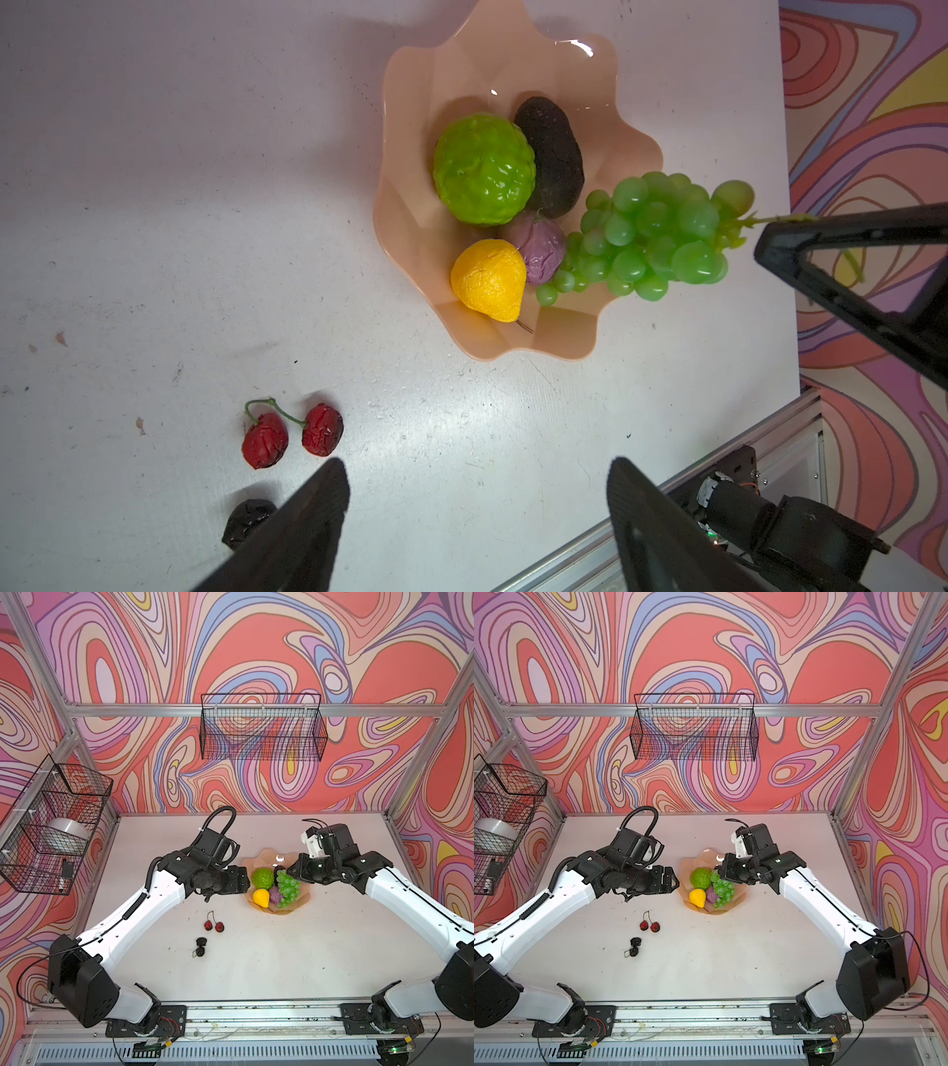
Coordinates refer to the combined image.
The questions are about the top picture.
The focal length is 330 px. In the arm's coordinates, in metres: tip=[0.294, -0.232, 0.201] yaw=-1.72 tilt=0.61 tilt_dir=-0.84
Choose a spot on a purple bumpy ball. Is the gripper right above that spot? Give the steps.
Purple bumpy ball: pixel (538, 247)
Going straight down, the gripper lands at: (374, 357)
Offset right in the picture ≈ 0.112 m
Offset up in the picture ≈ 0.081 m
Picture right, in the arm's axes = (cos(yaw), sin(yaw)) = (cos(-1.72), sin(-1.72)) = (-0.149, -0.989)
Picture up, in the arm's axes = (-sin(yaw), cos(yaw)) = (0.989, -0.149)
Move = offset right · picture right + offset up · picture up = 0.112 · (-0.149, -0.989) + 0.081 · (0.989, -0.149) = (0.063, -0.123) m
Target = tip + move = (0.294, -0.232) + (0.063, -0.123) = (0.357, -0.355) m
Length of the move = √(0.063² + (-0.123)²) = 0.138 m
Lined up (within 0.02 m)? 0.138 ≥ 0.02, so no
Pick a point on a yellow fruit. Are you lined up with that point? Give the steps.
Yellow fruit: pixel (489, 279)
Going straight down, the gripper lands at: (374, 357)
Offset right in the picture ≈ 0.066 m
Offset up in the picture ≈ 0.058 m
Picture right, in the arm's axes = (cos(yaw), sin(yaw)) = (cos(-1.72), sin(-1.72)) = (-0.149, -0.989)
Picture up, in the arm's axes = (-sin(yaw), cos(yaw)) = (0.989, -0.149)
Move = offset right · picture right + offset up · picture up = 0.066 · (-0.149, -0.989) + 0.058 · (0.989, -0.149) = (0.048, -0.074) m
Target = tip + move = (0.294, -0.232) + (0.048, -0.074) = (0.342, -0.306) m
Length of the move = √(0.048² + (-0.074)²) = 0.088 m
Lined up (within 0.02 m)? 0.088 ≥ 0.02, so no
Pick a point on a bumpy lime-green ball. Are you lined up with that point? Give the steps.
Bumpy lime-green ball: pixel (484, 169)
Going straight down, the gripper lands at: (374, 357)
Offset right in the picture ≈ 0.060 m
Offset up in the picture ≈ 0.126 m
Picture right, in the arm's axes = (cos(yaw), sin(yaw)) = (cos(-1.72), sin(-1.72)) = (-0.149, -0.989)
Picture up, in the arm's axes = (-sin(yaw), cos(yaw)) = (0.989, -0.149)
Move = offset right · picture right + offset up · picture up = 0.060 · (-0.149, -0.989) + 0.126 · (0.989, -0.149) = (0.116, -0.078) m
Target = tip + move = (0.294, -0.232) + (0.116, -0.078) = (0.410, -0.310) m
Length of the move = √(0.116² + (-0.078)²) = 0.140 m
Lined up (within 0.02 m)? 0.140 ≥ 0.02, so no
